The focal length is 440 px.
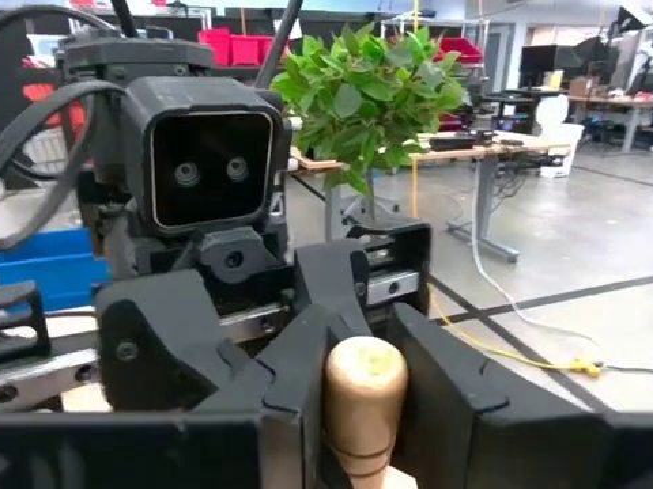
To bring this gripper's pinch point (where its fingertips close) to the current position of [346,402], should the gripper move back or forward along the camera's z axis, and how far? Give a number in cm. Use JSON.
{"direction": "back", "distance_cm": 2.7}

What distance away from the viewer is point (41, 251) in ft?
7.165

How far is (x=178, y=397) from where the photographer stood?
0.120m

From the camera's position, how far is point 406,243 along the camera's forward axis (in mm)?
191

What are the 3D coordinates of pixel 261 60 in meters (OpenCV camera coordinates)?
(-0.306, -0.866, 2.049)

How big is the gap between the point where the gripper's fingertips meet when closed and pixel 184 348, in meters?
0.045

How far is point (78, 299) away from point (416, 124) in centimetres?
204.7

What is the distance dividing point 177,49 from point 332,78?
271 mm

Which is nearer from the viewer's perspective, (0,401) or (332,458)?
(332,458)

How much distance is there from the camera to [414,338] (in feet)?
0.275

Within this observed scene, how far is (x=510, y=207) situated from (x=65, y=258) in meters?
3.610

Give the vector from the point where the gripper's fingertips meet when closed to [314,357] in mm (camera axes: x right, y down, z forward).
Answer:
(-9, 0, -34)

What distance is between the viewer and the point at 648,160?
5.624 metres

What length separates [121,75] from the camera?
0.610 feet

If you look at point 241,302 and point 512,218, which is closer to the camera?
point 241,302

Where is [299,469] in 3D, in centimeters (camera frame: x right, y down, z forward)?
(-0.4, 3.1, 6.0)

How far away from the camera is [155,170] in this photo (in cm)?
14.4

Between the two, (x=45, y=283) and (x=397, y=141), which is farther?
(x=45, y=283)

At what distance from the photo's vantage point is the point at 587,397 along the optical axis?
5.800 feet

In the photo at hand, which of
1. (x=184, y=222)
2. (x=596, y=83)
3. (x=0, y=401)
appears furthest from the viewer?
(x=596, y=83)

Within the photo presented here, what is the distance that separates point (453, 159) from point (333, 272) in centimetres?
266.3

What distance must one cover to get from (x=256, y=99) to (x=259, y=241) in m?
0.052

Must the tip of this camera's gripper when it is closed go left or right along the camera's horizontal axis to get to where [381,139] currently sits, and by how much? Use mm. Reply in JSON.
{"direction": "right", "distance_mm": 54}

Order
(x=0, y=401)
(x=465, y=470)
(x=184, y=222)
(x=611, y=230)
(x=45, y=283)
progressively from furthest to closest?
1. (x=611, y=230)
2. (x=45, y=283)
3. (x=184, y=222)
4. (x=0, y=401)
5. (x=465, y=470)

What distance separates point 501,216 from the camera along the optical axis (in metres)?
3.839

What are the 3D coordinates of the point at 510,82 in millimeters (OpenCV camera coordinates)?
(2246, -1987, 5424)

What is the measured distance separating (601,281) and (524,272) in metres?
0.437
